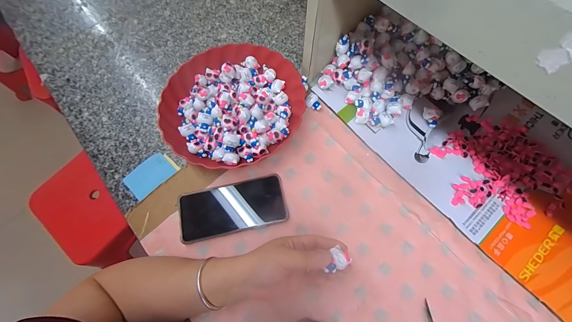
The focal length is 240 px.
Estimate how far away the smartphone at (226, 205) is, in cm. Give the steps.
Edge pixels: (179, 220), (283, 196)
True span across the view ≈ 17.2 cm
Span in pixels = √((283 - 179)² + (220 - 196)²) = 107 px
Depth = focal length × true span / span in pixels = 240 × 17.2 / 107 = 38.6 cm
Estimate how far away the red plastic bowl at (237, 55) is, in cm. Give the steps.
Edge pixels: (157, 108), (306, 108)
True span across the view ≈ 26.6 cm
Span in pixels = 306 - 157 = 149 px
Depth = focal length × true span / span in pixels = 240 × 26.6 / 149 = 42.8 cm
